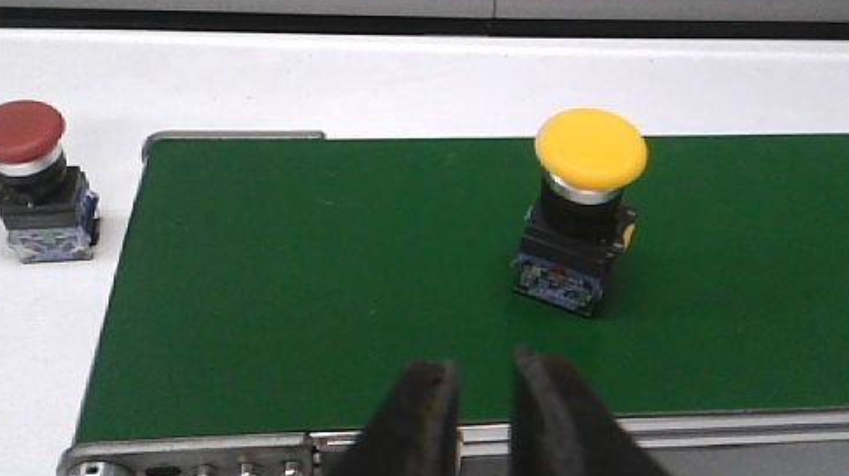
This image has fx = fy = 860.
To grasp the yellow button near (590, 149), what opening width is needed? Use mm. 37 millimetres
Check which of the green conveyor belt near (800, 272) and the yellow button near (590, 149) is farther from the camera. the green conveyor belt
